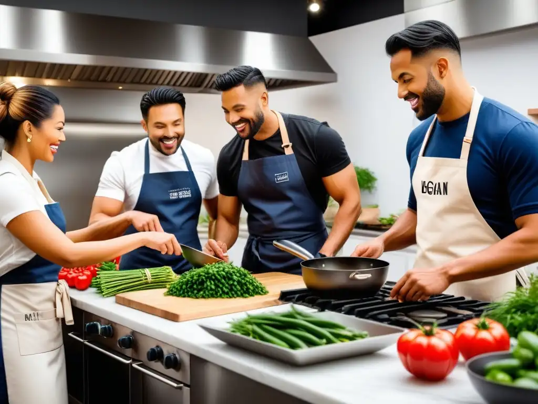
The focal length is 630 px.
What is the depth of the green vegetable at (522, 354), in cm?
118.0
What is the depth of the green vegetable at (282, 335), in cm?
155.4
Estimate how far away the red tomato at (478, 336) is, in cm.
145.0
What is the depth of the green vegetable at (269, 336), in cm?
157.5
